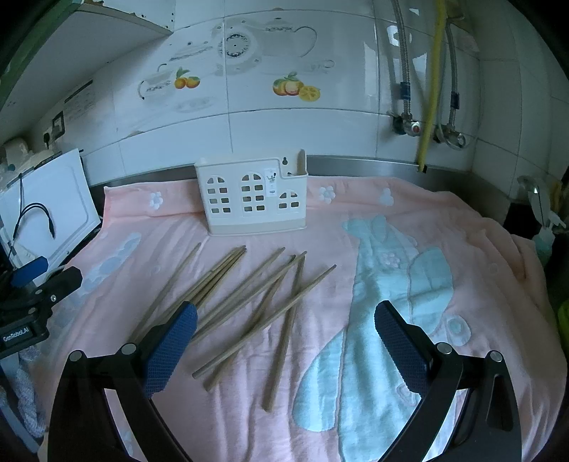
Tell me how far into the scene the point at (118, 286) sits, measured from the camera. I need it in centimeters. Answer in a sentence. The point at (118, 286) lies at roughly 29.3 centimeters from the camera.
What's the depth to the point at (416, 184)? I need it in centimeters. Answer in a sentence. Along the camera's viewing axis, the point at (416, 184) is 45.1 centimeters out.
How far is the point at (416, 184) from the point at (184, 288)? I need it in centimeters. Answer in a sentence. The straight-line distance between the point at (416, 184) and the point at (184, 288) is 53.9 centimeters.
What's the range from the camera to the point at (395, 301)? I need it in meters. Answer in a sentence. The point at (395, 301) has a depth from the camera of 0.257 meters.
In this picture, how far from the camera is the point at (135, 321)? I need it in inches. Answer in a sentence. Along the camera's viewing axis, the point at (135, 321) is 9.4 inches out.
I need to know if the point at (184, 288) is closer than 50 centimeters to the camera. Yes
